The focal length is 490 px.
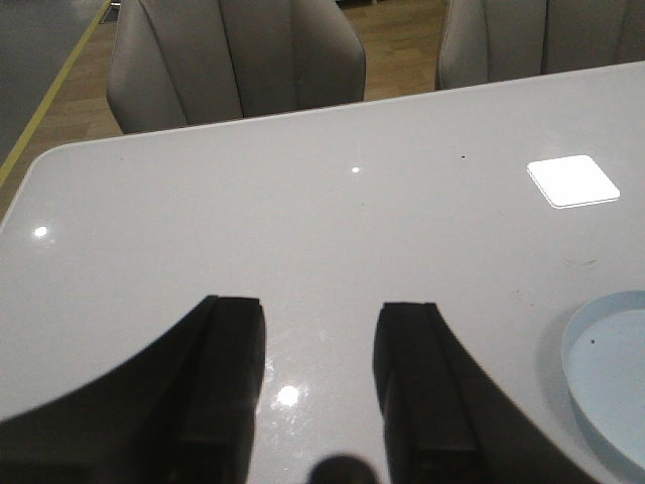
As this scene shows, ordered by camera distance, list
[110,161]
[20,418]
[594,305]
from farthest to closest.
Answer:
[110,161], [594,305], [20,418]

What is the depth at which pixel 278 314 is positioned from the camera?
51.0 cm

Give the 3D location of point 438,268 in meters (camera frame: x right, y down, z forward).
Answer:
(0.125, 0.053, 0.537)

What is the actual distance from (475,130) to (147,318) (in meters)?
0.510

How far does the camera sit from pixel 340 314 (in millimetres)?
503

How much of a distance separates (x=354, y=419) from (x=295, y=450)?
54 millimetres

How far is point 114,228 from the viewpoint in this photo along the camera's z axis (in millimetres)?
635

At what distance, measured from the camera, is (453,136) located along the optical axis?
71.8cm

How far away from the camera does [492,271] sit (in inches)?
20.73

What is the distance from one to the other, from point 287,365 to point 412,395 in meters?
0.399

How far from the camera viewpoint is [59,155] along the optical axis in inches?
30.42

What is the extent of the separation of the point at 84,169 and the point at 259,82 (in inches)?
17.25

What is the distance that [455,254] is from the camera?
1.803 feet

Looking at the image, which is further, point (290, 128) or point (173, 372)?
point (290, 128)

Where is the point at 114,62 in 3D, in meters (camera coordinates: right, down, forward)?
(-0.386, -0.291, 0.920)

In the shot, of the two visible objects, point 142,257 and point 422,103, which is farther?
point 422,103

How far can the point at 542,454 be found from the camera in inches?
2.76

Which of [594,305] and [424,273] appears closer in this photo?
[594,305]

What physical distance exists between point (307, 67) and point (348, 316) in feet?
2.152

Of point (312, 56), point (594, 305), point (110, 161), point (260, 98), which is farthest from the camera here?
point (260, 98)

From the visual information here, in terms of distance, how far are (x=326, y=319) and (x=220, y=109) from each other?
0.685m

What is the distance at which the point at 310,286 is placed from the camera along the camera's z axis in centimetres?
53.4

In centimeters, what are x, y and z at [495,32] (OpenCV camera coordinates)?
(32.5, -35.3, 94.1)
